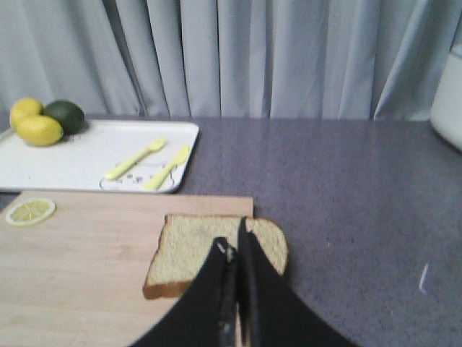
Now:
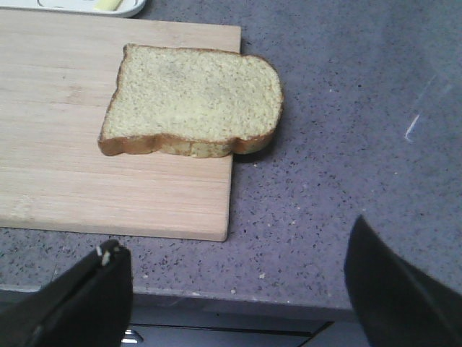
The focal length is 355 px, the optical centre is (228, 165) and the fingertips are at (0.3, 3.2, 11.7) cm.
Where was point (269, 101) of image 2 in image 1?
[278, 253]
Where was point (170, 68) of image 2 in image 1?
[199, 230]
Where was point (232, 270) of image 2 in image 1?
out of view
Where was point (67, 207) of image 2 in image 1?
[114, 343]
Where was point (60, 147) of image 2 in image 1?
[111, 293]
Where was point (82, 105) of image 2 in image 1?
[130, 260]
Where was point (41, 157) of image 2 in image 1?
[96, 302]
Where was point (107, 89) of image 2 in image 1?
[151, 247]
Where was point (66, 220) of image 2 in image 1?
out of view
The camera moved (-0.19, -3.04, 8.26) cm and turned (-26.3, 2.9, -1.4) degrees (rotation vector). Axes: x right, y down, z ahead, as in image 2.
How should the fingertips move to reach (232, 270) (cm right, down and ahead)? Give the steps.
Match in image 1: out of view, so can't triangulate
Estimated depth ≈ 24.7 cm
Right of the camera = (x − centre x) × depth / focal length = (232 − 228) × 24.7 / 355 = 0.3 cm
Down from the camera = (y − centre y) × depth / focal length = (270 − 165) × 24.7 / 355 = 7.3 cm
From the fingertips = (right, down, depth) − fingertips = (0.3, 7.3, 24.7) − (0.3, 3.2, 11.7) = (0.0, 4.1, 13.0) cm
Between the fingers? no
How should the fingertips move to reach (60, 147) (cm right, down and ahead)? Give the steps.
Match in image 1: (111, 293)
Lens distortion: small
Corrected for the turn = (111, 293) rotated by (26.3, -2.9, 1.4) degrees = (96, 122)
Parallax in x = 96 − 60 = 36 px
Pixels from centre = 96 − 228 = -132 px
Depth = (focal length × move right − pixels from centre × move ahead) / parallax = (355 × (-0.19) − (-132) × 8.26) / 36 = (-67.45 − (-1090.32)) / 36 = 1022.87 / 36 = 28.4 cm
Right of the camera = (x − centre x) × depth / focal length = (60 − 228) × 28.4 / 355 = -13.4 cm
Down from the camera = (y − centre y) × depth / focal length = (147 − 165) × 28.4 / 355 = -1.4 cm
From the fingertips = (right, down, depth) − fingertips = (-13.4, -1.4, 28.4) − (0.3, 3.2, 11.7) = (-13.7, -4.6, 16.7) cm
Between the fingers? no
